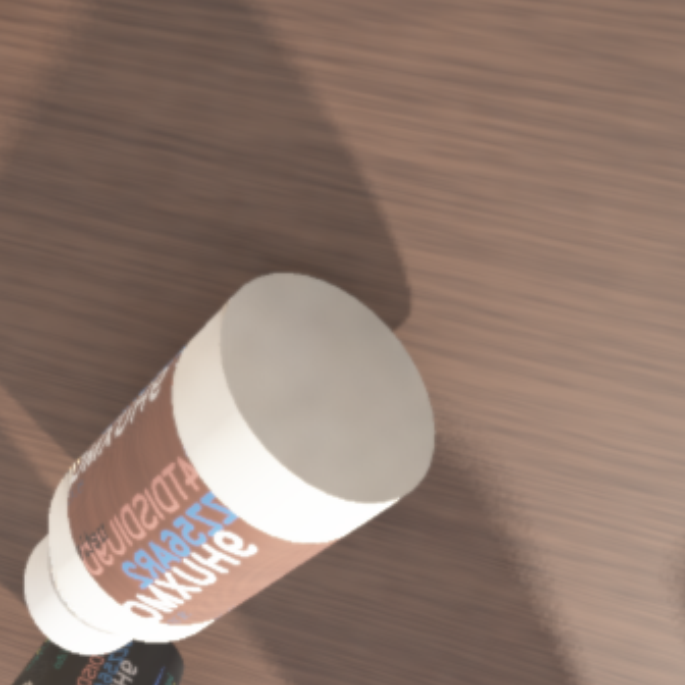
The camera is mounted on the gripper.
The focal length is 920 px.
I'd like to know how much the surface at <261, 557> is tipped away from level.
approximately 25 deg
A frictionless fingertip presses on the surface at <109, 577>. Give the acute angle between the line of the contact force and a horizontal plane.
approximately 74 deg
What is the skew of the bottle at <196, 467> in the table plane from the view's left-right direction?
approximately 52 deg
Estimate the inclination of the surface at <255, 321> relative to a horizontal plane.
approximately 90 deg
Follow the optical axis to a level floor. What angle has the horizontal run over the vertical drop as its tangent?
approximately 41 deg
